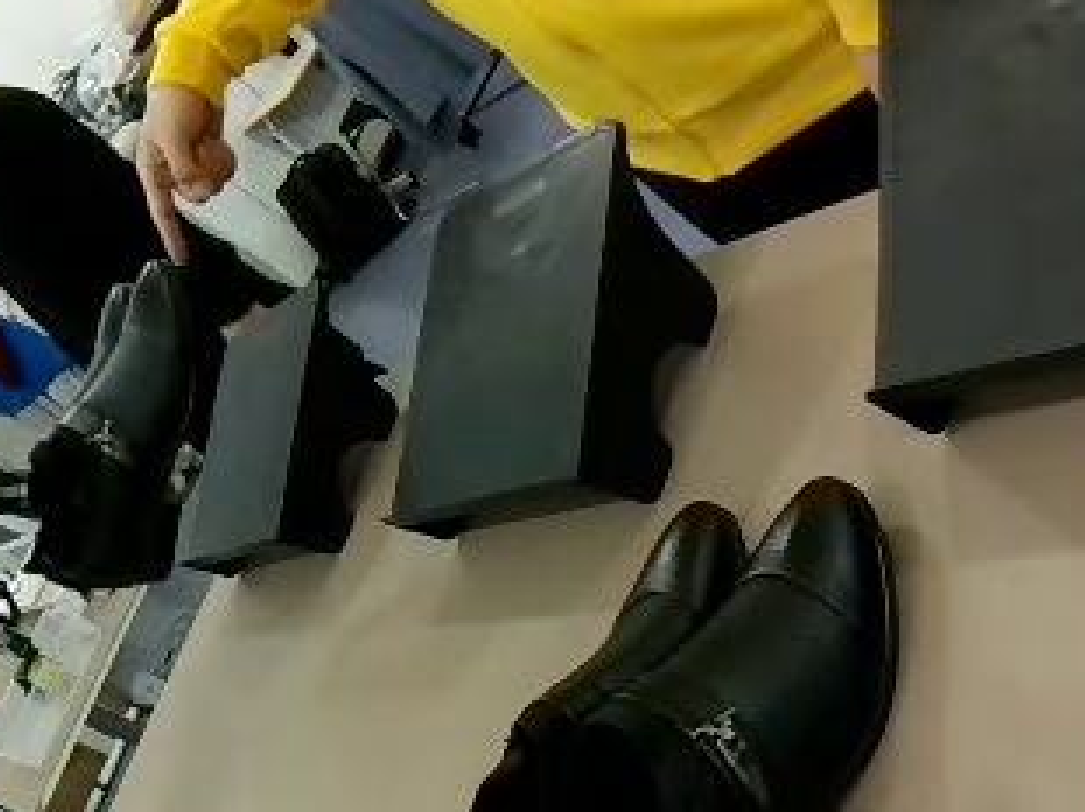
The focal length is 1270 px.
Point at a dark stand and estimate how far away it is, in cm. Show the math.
Pixel: (302, 404)
Edges: (265, 561), (328, 321)
Apparent size = √((328 - 265)² + (561 - 321)²) = 248 px
Actual size ≈ 22.2 cm
Distance from the camera = focal length × actual size / apparent size = 1270 × 22.2 / 248 = 113.7 cm
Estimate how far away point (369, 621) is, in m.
0.993
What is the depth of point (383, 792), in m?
0.844
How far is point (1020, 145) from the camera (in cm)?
48.8
